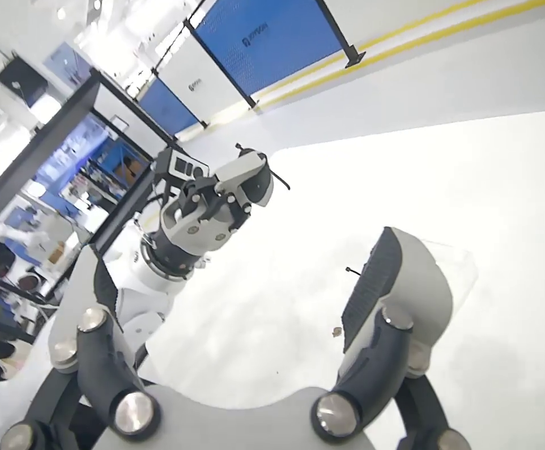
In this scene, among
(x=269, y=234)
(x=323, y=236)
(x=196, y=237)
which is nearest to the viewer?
(x=196, y=237)

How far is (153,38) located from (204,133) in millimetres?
2395

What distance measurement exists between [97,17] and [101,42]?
39.5cm

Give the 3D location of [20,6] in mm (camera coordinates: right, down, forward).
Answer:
(-2123, -1857, 1922)

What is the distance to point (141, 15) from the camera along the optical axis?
4.125 metres

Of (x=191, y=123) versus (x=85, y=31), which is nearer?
(x=191, y=123)

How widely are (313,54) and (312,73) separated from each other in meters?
0.212

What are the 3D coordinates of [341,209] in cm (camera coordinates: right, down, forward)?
(10.9, -1.9, 46.2)

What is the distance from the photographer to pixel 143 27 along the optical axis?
420.3cm

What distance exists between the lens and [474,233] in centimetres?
31.7

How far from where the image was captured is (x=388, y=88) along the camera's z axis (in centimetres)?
166.8

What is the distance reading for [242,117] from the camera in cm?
297.0

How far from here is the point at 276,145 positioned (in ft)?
6.950

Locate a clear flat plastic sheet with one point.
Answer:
(458, 263)

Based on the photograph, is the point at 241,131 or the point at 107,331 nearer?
the point at 107,331

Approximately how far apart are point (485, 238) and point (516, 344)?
0.109 m

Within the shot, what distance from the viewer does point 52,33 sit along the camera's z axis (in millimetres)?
2097

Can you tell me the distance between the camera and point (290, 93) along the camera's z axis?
2.427 meters
